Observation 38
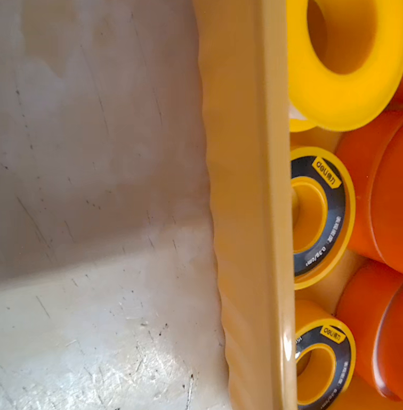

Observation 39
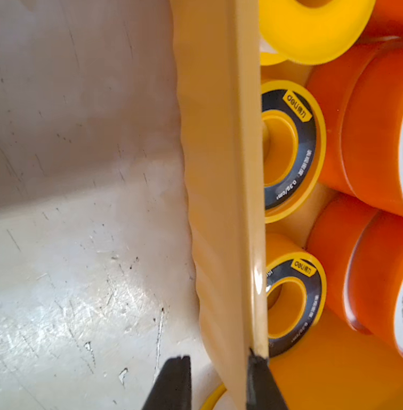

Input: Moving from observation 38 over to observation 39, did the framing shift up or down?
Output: down
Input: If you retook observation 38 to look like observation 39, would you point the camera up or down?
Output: down
